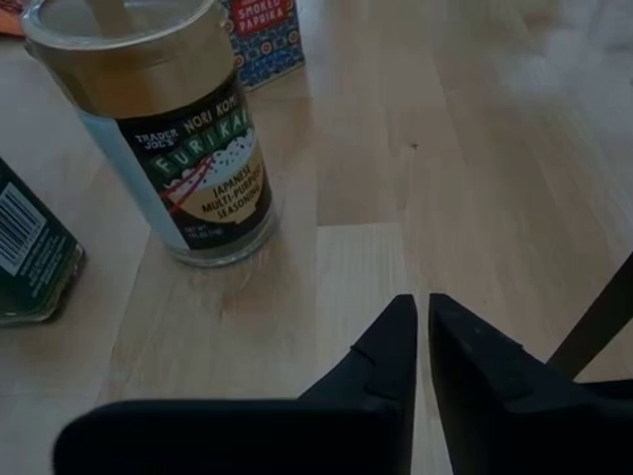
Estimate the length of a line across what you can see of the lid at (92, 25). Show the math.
Real size ~ 5.0 cm
Edge pixels: (23, 25), (187, 25)
Apparent size = 187 - 23 = 164 px
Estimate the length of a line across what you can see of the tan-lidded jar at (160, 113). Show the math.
Real size ~ 5.8 cm
Edge pixels: (105, 153), (232, 64)
Apparent size = sqrt((232 - 105)**2 + (153 - 64)**2) = 155 px
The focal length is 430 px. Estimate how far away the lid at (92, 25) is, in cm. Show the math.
Depth = focal length * real size / apparent size = 430 * 5.0 / 164 = 13.1 cm
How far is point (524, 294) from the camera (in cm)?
20.6
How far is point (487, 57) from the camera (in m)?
0.334
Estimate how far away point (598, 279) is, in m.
0.212
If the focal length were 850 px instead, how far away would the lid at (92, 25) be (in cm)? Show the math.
Depth = focal length * real size / apparent size = 850 * 5.0 / 164 = 25.9 cm
